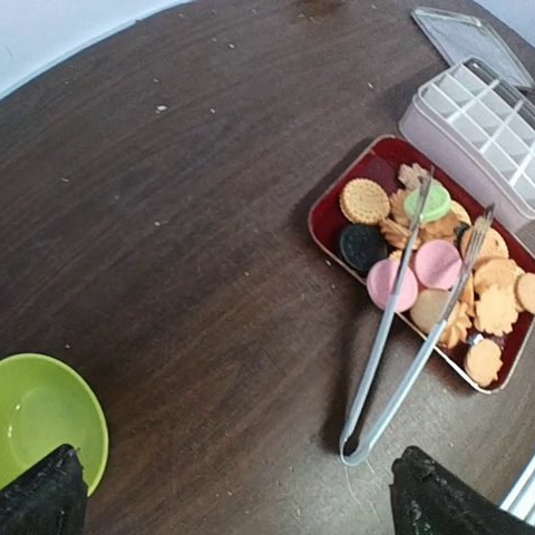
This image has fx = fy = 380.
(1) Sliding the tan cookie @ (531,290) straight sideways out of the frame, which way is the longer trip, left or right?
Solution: left
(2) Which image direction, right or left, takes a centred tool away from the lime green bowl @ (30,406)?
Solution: right
